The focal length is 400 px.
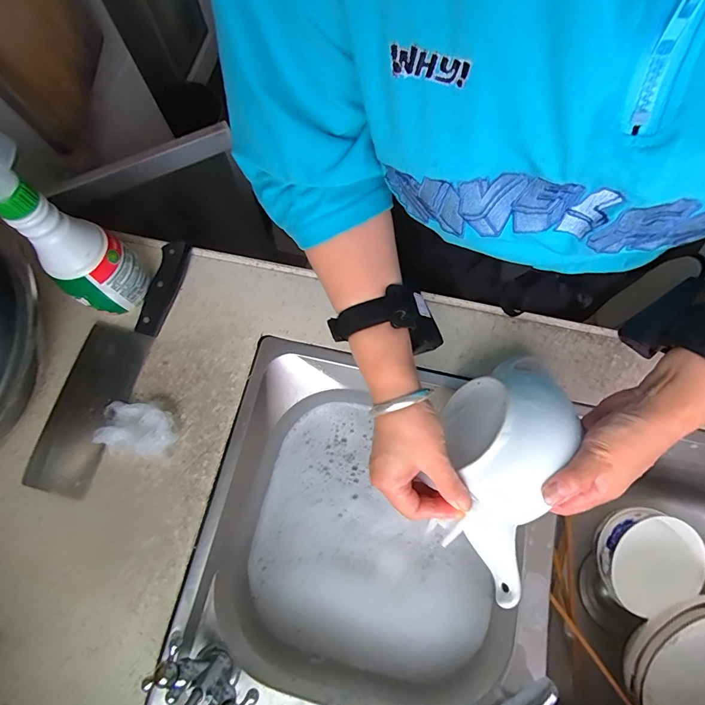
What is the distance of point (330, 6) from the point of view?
18.5 cm

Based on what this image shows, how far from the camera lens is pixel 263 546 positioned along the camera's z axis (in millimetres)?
476

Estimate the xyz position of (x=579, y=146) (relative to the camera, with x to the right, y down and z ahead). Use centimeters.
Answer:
(10.8, -9.8, 19.0)

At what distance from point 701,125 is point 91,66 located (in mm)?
951

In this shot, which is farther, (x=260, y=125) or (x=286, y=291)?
(x=286, y=291)

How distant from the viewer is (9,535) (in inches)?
15.60

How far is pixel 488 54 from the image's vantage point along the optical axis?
0.18m

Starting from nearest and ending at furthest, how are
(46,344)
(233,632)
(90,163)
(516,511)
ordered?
1. (516,511)
2. (233,632)
3. (46,344)
4. (90,163)

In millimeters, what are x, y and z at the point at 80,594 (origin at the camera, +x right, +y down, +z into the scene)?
(-258, 229, 378)

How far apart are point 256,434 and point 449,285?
283 millimetres

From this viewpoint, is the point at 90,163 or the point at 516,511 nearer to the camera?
the point at 516,511

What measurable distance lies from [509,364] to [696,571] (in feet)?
1.24

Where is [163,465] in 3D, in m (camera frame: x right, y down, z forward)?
(-0.196, 0.118, 0.414)

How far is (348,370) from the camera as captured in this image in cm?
46.4

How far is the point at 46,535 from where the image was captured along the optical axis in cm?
39.7

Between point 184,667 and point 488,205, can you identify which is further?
point 184,667

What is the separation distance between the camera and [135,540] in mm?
394

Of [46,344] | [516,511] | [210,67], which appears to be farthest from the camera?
[210,67]

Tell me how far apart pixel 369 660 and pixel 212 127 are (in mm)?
733

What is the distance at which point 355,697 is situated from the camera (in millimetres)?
376

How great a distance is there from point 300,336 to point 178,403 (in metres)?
0.15

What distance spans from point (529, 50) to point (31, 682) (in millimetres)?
583

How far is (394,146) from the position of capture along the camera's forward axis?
0.773 ft
